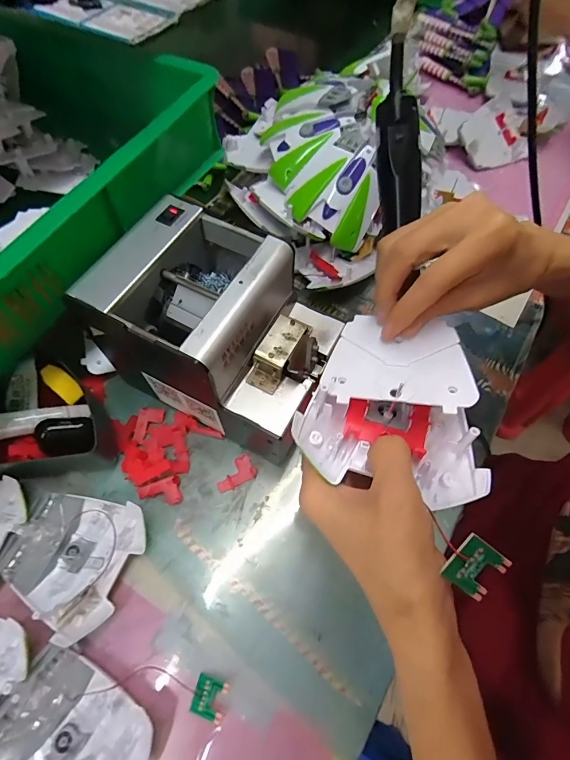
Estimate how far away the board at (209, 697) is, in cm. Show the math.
Edges: (214, 676), (201, 718)
Physical span ≈ 3.2 cm
Apparent span = sqrt((214 - 201)^2 + (718 - 676)^2) = 44 px
Focal length ≈ 380 px
Depth = focal length * physical span / apparent span = 380 * 3.2 / 44 = 27.6 cm
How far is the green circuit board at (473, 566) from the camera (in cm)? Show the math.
Edges: (493, 547), (459, 589)
Physical span ≈ 2.5 cm
Apparent span = sqrt((493 - 459)^2 + (589 - 547)^2) = 54 px
Depth = focal length * physical span / apparent span = 380 * 2.5 / 54 = 17.6 cm
